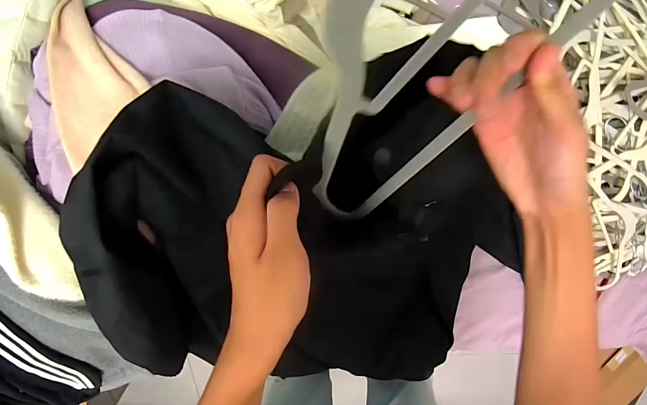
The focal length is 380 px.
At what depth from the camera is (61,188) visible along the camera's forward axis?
1.237 feet

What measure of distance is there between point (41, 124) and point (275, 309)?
37.9cm

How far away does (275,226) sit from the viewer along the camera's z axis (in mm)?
236

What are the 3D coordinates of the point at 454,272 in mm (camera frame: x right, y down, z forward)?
(213, 108, 585)

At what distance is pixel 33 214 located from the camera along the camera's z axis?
1.167 feet

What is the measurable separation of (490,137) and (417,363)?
1.416 ft

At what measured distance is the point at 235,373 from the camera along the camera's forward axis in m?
0.243

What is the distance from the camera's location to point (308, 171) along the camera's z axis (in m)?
0.266

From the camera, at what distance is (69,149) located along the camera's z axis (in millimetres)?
367

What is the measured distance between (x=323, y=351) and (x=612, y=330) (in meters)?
0.724

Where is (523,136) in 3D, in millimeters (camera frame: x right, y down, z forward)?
(133, -50, 229)

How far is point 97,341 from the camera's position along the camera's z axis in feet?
1.593

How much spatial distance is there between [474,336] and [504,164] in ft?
1.994

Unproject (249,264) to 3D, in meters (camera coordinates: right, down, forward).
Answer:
(-0.048, 0.039, 0.237)

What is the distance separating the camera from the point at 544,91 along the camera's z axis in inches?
7.56

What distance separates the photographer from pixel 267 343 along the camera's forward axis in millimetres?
240
